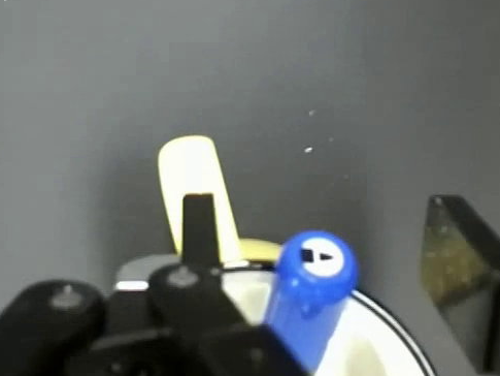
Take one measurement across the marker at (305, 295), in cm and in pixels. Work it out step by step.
Actual span ≈ 1.5 cm
Opposite edges: (274, 281), (341, 312)
Span in pixels = √((341 − 274)² + (312 − 281)²) = 74 px
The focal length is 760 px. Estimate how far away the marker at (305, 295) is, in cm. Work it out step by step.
Distance = focal length × actual span ÷ span in pixels = 760 × 1.5 ÷ 74 = 15.4 cm
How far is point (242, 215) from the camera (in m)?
0.268
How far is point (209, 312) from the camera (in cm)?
11.4
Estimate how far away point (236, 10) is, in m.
0.265
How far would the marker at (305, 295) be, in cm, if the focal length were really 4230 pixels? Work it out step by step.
Distance = focal length × actual span ÷ span in pixels = 4230 × 1.5 ÷ 74 = 85.7 cm
